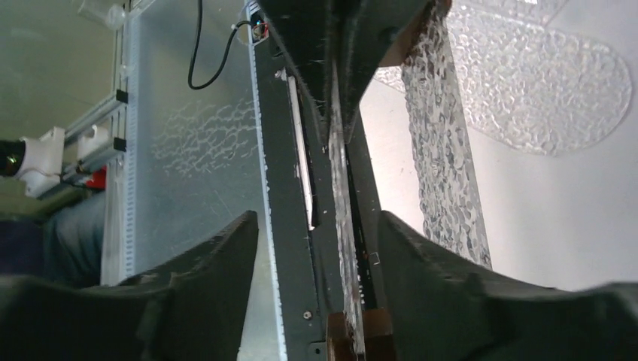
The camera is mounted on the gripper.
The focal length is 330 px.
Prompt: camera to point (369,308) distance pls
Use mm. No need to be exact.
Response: 369

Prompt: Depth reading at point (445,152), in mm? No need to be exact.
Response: 161

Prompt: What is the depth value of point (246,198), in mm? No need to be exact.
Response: 489

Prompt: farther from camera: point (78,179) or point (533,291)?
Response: point (78,179)

